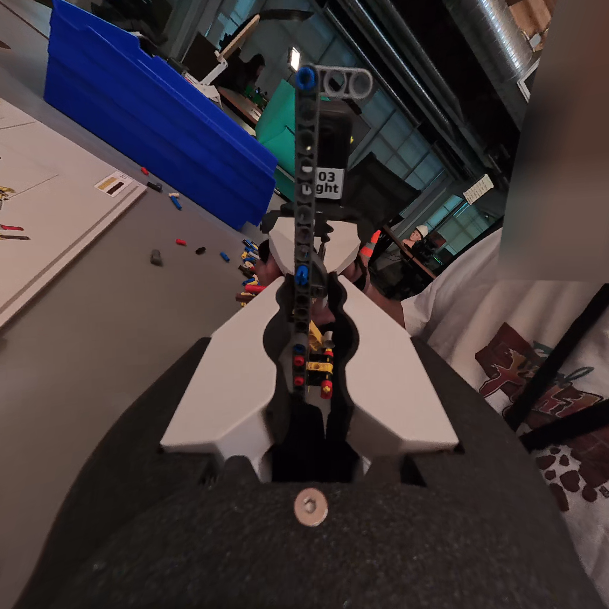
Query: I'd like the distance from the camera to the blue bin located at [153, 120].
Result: 36.6 cm
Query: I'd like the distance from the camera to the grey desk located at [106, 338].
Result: 19.2 cm
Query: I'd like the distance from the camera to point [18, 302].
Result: 16.9 cm
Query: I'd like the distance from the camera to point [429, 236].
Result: 383.7 cm
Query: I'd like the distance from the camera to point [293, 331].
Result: 13.8 cm
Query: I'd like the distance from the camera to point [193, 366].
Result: 8.5 cm
